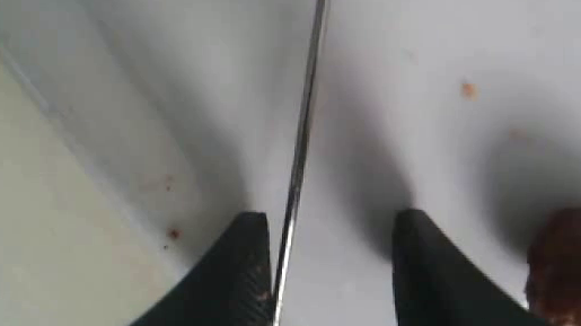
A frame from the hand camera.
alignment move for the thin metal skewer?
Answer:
5 millimeters left / 32 millimeters up
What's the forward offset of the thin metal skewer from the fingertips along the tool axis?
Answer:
Approximately 6 millimeters
